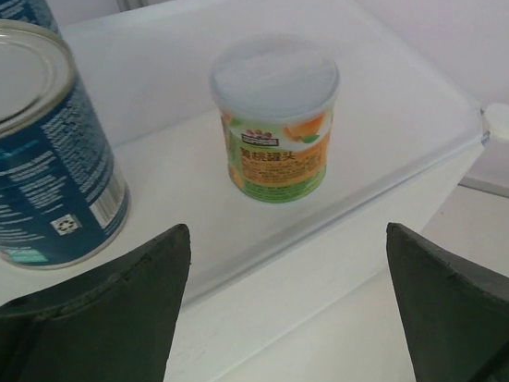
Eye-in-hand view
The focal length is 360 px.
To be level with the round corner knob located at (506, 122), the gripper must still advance 6 inches.
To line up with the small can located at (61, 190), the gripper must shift left.
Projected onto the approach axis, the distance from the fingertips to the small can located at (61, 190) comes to 1 inch.
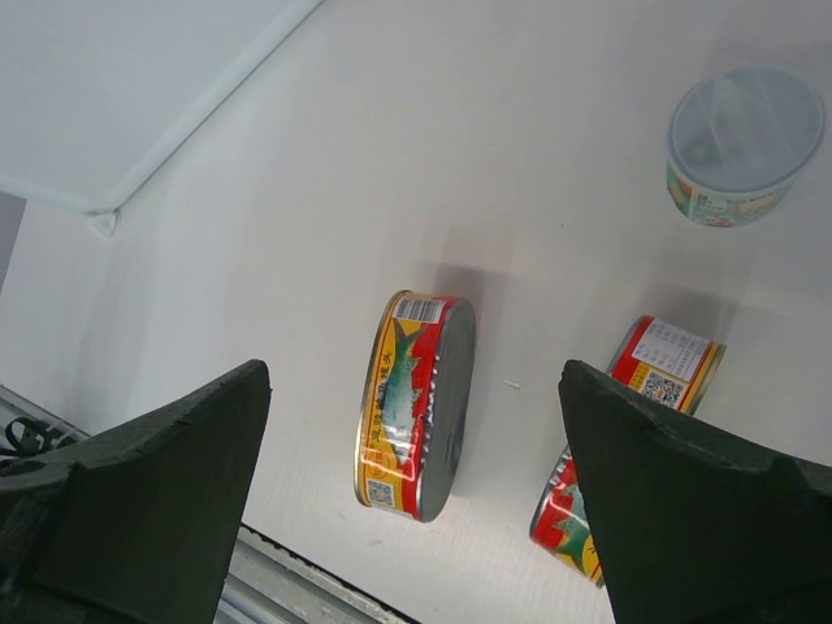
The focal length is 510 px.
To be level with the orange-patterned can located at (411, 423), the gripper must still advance 2 inches.
